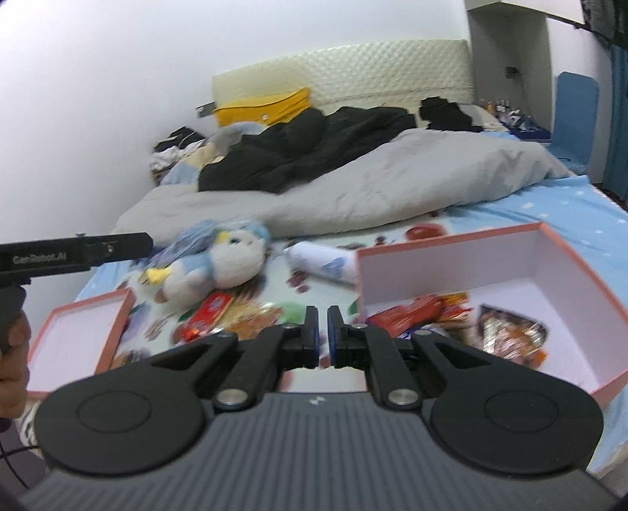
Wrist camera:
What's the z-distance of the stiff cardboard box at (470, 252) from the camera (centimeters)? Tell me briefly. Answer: Looks like 41.7cm.
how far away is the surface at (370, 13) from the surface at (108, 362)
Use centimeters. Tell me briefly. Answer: Roughly 219.1cm in a straight line.
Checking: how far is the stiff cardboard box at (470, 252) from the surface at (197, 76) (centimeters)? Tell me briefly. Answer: About 215.7cm apart.
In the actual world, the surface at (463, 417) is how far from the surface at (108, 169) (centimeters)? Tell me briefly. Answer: ~181.2cm
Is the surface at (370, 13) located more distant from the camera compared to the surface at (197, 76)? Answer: no
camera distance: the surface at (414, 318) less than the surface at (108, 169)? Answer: yes
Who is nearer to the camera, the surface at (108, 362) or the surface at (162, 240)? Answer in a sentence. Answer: The surface at (108, 362) is nearer the lens.
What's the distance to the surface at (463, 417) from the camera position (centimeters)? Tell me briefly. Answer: About 4.5cm from the camera.
